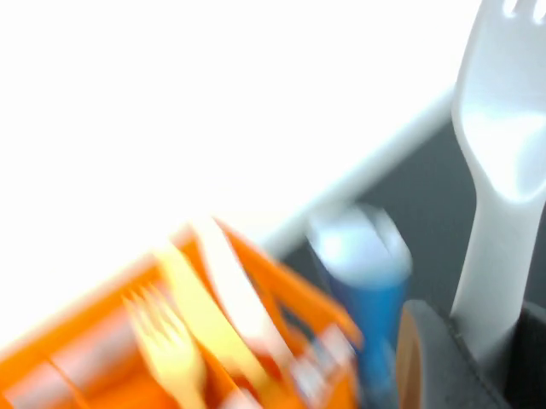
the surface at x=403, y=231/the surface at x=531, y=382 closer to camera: the surface at x=531, y=382
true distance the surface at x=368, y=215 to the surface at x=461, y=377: 24 in
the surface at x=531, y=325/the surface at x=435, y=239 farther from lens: the surface at x=435, y=239
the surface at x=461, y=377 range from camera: 3 in
